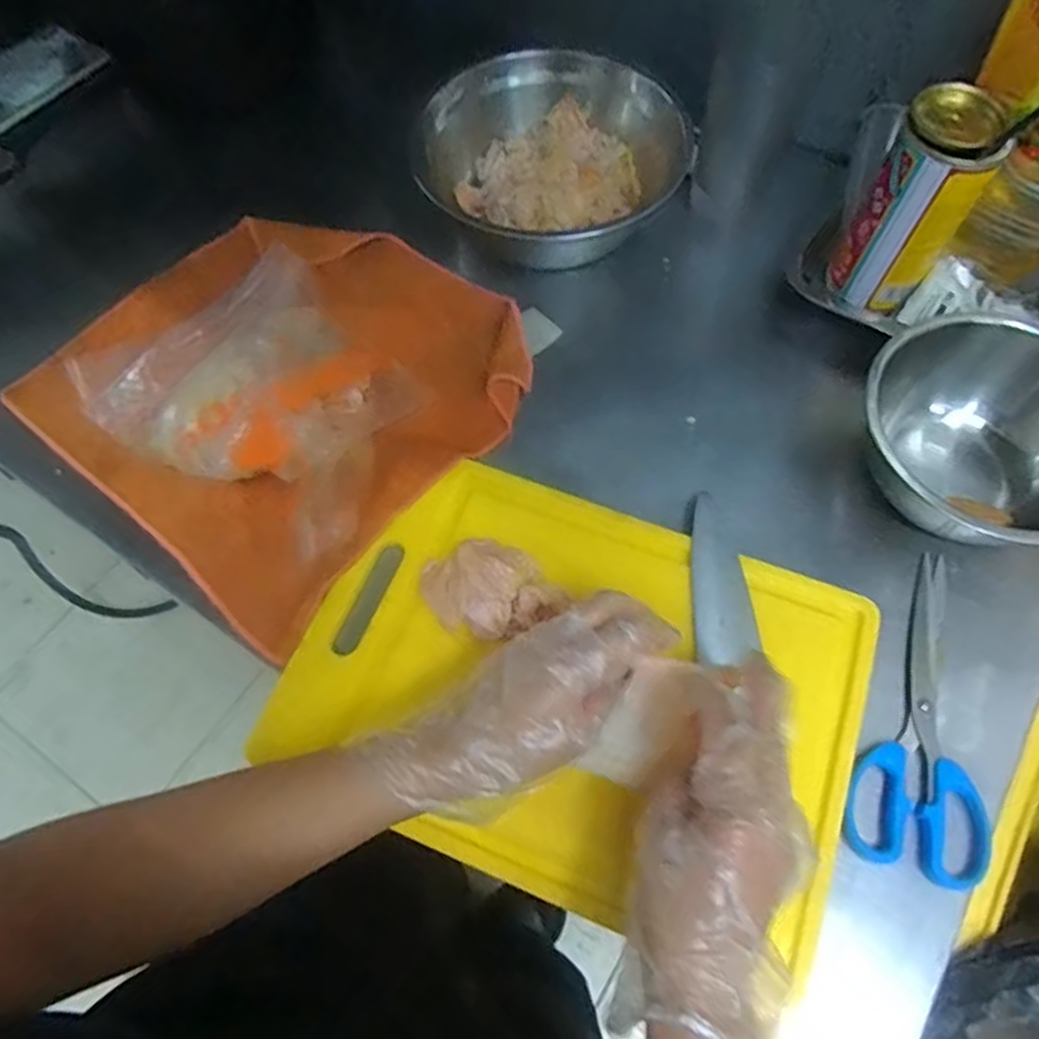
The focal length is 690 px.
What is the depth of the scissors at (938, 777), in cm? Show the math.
Edge pixels: (938, 553), (880, 864)
Real size parallel to the image plane ≈ 19.9 cm
Apparent size = √((938 − 880)² + (864 − 553)²) = 316 px
Distance from the camera = focal length × real size / apparent size = 690 × 19.9 / 316 = 43.5 cm
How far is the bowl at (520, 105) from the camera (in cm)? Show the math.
Edge pixels: (410, 155), (696, 155)
Real size parallel to the image plane ≈ 24.4 cm
Apparent size = 696 − 410 = 286 px
Distance from the camera = focal length × real size / apparent size = 690 × 24.4 / 286 = 58.9 cm
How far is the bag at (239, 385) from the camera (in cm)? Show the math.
Edge pixels: (164, 329), (352, 535)
Real size parallel to the image plane ≈ 19.6 cm
Apparent size = √((352 − 164)² + (535 − 329)²) = 279 px
Distance from the camera = focal length × real size / apparent size = 690 × 19.6 / 279 = 48.5 cm
